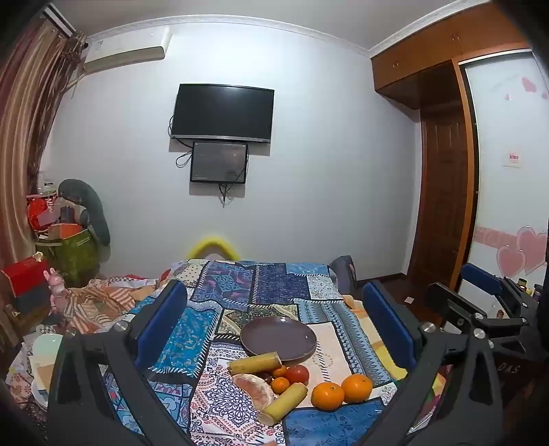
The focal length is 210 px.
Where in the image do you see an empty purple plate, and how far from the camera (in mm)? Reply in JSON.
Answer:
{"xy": [279, 338], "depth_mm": 489}

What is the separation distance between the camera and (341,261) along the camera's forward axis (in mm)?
1677

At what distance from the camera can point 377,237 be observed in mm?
1942

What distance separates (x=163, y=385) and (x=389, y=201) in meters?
2.197

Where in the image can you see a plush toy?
[90, 209]

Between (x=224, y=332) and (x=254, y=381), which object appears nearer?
(x=254, y=381)

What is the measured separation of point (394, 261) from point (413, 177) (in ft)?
3.213

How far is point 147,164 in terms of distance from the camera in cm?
131.1

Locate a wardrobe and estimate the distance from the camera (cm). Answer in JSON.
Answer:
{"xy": [443, 172], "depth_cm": 159.0}

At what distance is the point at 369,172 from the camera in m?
1.789

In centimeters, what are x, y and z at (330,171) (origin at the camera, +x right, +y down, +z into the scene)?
(46.0, -41.8, 168.4)

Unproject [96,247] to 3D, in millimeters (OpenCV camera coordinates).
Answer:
(-1420, 212, 1225)

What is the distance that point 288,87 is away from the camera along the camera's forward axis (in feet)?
4.841

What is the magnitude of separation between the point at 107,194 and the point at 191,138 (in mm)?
810

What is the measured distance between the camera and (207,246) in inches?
59.27

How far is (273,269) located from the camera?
0.874 meters

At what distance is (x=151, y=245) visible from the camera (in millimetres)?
1408

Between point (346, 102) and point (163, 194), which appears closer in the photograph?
point (163, 194)

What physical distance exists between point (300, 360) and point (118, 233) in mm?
1589

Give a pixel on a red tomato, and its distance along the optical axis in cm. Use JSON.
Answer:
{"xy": [297, 374], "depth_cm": 33.5}

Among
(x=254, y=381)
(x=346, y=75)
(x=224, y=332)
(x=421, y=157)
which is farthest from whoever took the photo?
(x=421, y=157)
